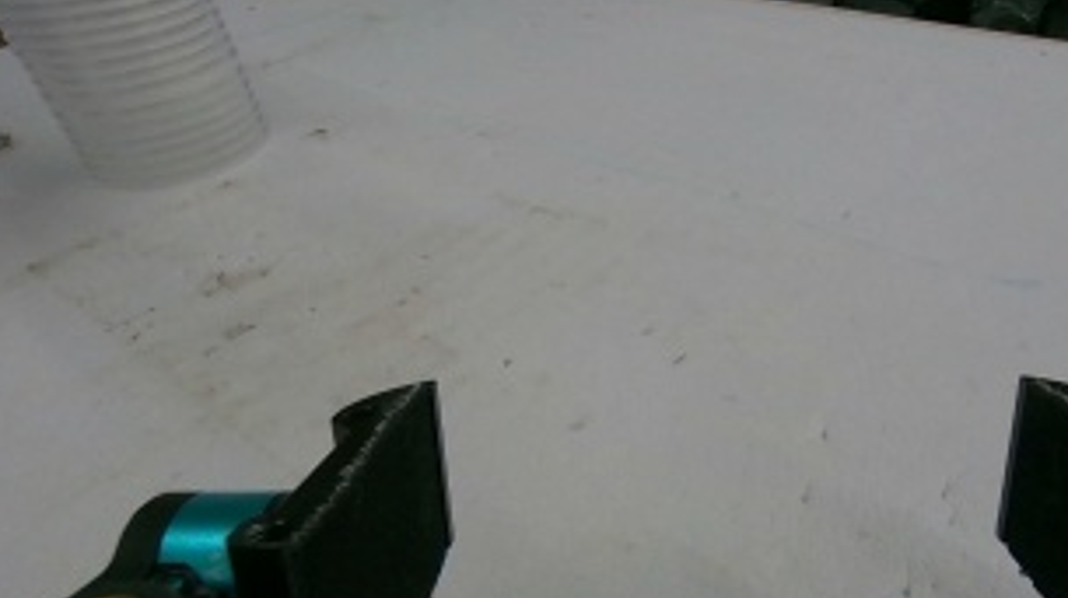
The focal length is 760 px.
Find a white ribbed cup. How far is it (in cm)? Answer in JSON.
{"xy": [131, 78], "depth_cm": 27.0}
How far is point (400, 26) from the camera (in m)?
0.436
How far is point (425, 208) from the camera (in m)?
0.265
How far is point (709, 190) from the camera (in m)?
0.262
